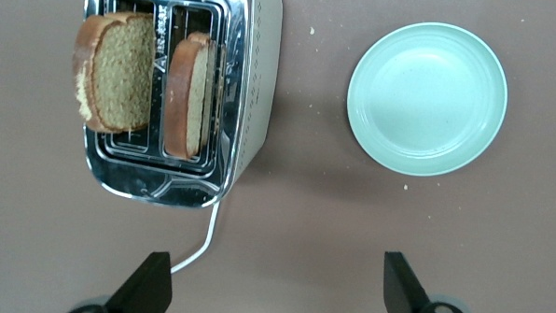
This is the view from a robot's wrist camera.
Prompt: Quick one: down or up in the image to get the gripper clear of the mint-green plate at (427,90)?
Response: down

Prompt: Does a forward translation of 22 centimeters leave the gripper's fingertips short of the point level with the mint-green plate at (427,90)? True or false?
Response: True

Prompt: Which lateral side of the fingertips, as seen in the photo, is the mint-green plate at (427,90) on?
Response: right

